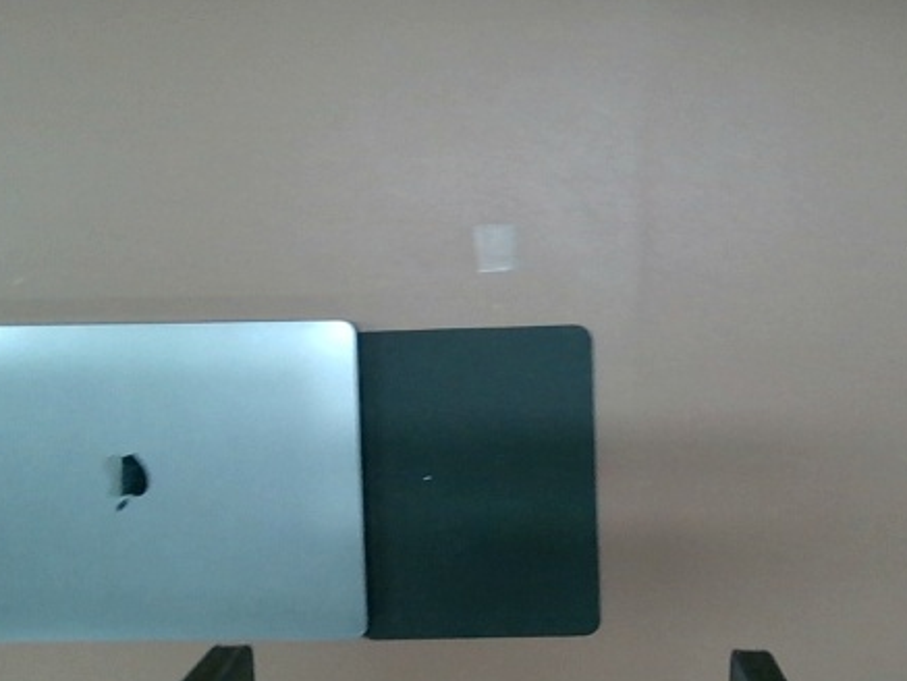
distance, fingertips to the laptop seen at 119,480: 17 inches
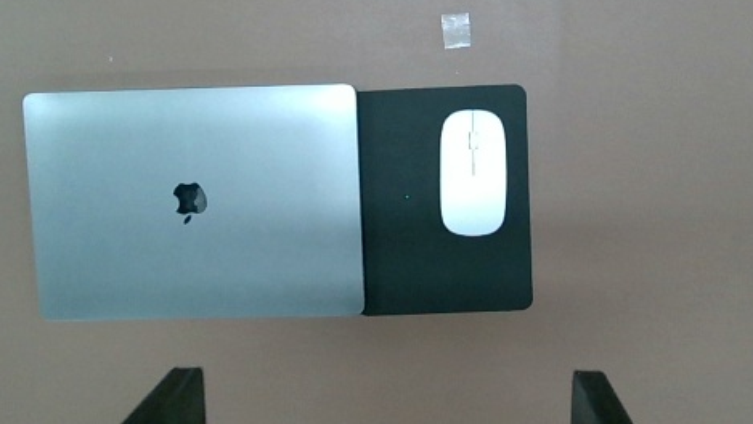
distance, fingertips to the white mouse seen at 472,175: 16 inches
